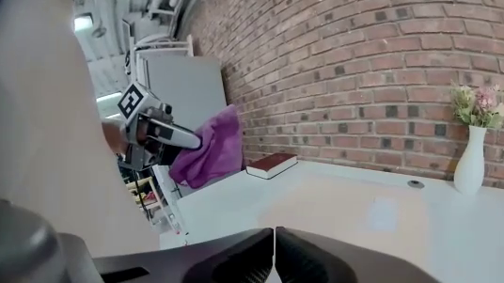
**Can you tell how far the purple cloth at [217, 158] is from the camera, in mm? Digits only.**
252

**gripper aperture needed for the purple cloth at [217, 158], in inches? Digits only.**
3.7

